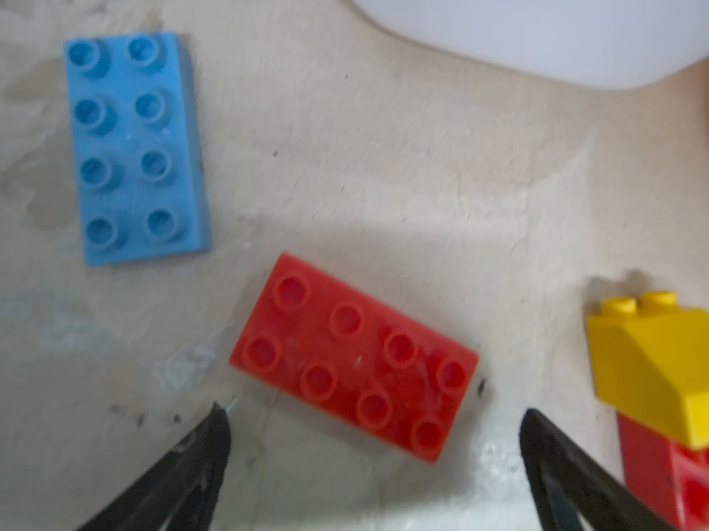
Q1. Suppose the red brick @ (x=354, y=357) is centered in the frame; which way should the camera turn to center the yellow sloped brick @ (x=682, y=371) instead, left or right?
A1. right

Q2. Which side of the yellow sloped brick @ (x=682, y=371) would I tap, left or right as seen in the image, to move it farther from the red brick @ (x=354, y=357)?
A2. left

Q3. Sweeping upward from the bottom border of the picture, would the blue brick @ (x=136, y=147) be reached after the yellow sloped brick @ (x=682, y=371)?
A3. yes

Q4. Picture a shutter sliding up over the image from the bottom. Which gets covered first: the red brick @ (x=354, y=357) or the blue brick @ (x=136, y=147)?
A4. the red brick

